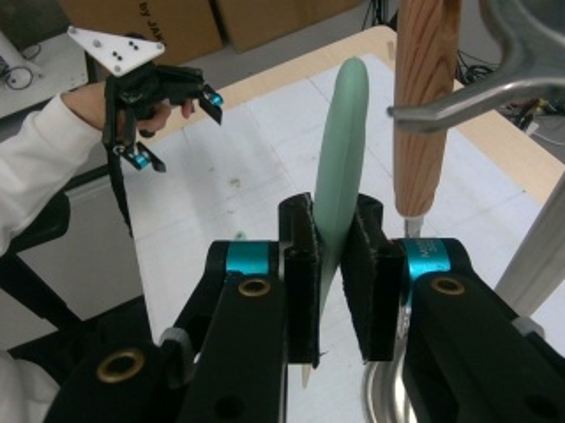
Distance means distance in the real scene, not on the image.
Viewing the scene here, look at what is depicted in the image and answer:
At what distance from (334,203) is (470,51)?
1887 millimetres

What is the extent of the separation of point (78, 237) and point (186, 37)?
44.07 inches

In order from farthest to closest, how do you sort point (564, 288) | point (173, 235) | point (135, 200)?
point (135, 200), point (173, 235), point (564, 288)

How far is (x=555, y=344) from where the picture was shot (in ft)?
1.247

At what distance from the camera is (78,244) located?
4.695 ft

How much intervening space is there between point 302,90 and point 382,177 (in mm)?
248

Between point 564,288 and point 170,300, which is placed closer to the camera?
point 564,288

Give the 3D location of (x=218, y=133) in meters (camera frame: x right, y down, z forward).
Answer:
(-0.112, -0.137, 0.670)

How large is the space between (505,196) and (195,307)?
0.515 meters

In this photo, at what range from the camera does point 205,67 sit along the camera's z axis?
196.5 cm

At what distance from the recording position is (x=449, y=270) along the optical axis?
0.079 meters

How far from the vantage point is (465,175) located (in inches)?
20.46

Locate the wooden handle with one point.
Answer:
[424, 57]

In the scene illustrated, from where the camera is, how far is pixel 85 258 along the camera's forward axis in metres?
1.389

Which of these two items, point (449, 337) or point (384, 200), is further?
point (384, 200)

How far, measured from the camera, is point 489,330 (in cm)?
5.7

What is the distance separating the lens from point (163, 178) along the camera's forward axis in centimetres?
63.0

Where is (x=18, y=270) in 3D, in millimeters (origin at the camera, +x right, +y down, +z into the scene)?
(-456, 102, 665)
